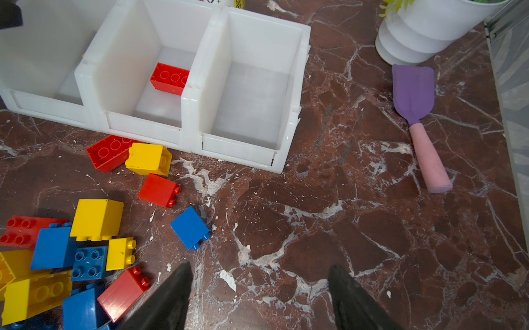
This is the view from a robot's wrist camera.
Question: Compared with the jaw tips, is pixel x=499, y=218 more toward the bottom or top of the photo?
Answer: top

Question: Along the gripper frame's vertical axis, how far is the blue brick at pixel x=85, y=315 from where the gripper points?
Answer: down by 13.3 cm

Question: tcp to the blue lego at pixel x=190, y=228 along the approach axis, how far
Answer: 10.9 cm

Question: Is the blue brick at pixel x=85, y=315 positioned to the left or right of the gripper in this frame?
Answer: left

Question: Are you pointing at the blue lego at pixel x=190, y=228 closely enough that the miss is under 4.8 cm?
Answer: no

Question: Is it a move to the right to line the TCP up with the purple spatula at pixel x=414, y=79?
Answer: yes

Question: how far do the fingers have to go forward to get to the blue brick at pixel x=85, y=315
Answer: 4.5 cm

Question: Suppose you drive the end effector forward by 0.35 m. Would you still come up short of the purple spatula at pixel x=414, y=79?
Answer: no

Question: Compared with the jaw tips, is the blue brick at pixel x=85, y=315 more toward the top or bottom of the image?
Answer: bottom

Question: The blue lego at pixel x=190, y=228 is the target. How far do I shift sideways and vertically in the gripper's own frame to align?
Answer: left by 8.6 cm; down by 7.9 cm

